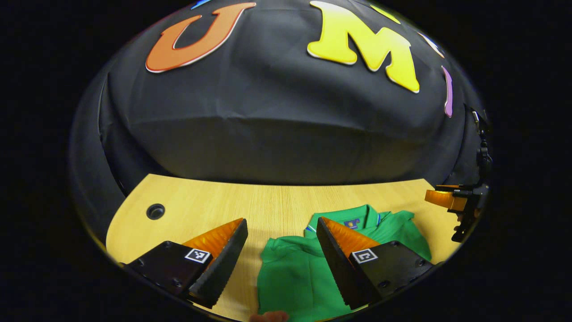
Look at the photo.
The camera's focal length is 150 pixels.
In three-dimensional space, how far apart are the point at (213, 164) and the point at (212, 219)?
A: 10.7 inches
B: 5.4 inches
B
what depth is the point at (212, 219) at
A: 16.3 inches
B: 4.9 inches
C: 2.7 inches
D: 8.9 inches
D
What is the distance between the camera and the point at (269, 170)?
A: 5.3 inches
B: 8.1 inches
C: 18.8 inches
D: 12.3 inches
D
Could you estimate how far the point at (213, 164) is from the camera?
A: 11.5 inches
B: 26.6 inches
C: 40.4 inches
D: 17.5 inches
A
